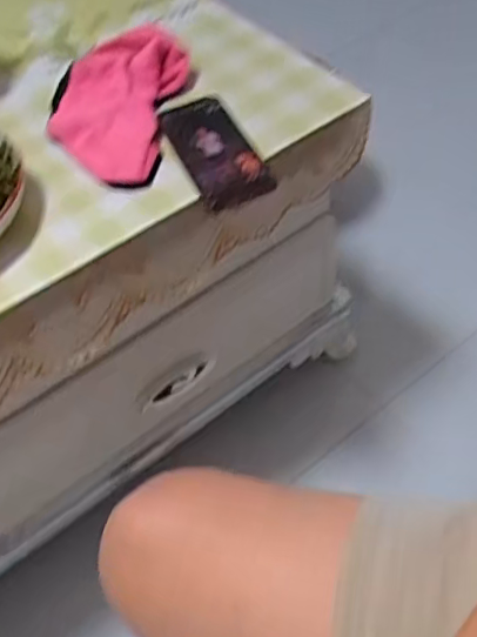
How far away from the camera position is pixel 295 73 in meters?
0.749

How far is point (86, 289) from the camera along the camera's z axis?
0.659 m

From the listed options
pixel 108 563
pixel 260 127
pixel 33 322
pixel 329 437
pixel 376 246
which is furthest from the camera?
pixel 376 246

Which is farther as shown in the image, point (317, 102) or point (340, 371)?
point (340, 371)

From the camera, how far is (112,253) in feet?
2.130

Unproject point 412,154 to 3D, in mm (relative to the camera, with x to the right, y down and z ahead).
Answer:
(325, -306, 1223)

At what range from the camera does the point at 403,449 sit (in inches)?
42.52

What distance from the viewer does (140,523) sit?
0.498 metres

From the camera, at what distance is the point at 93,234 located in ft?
2.207

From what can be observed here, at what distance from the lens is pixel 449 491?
3.517 feet

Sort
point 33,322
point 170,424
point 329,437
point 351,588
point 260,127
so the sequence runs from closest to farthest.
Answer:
point 351,588 < point 33,322 < point 260,127 < point 170,424 < point 329,437

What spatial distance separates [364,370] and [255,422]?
0.232m

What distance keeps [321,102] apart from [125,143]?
0.752 ft

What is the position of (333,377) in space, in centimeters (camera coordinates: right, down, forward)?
(15.4, 9.7, 107.9)

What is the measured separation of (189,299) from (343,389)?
0.402 meters

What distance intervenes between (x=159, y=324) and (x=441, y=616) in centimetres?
48.7

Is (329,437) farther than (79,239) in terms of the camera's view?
Yes

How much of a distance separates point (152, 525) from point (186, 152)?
39.6 cm

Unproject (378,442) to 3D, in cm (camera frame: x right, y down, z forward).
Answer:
(22.9, 20.2, 107.6)

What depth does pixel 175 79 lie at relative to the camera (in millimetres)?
811

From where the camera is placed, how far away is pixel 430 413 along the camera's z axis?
1.097 m

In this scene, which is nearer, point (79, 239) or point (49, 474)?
point (79, 239)

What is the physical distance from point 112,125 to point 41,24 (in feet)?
0.932
